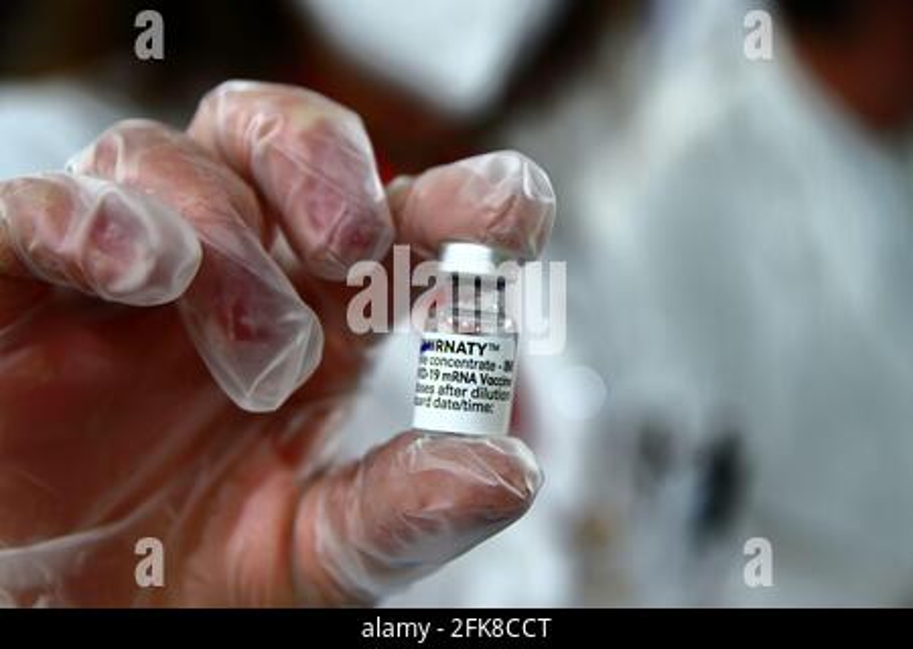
the vaccine vial located at (467, 345) grasp width (millimetres):
16
range to the metal crimp cap located at (473, 260) (millimetres):
264
